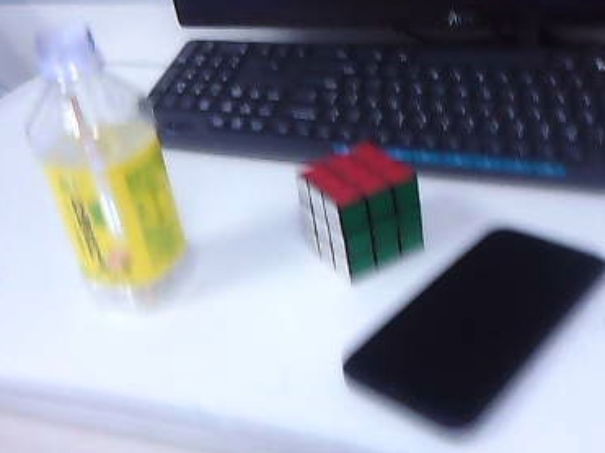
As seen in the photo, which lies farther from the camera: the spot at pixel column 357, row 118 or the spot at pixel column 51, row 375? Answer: the spot at pixel column 357, row 118
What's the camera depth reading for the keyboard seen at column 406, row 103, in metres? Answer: approximately 0.598 m
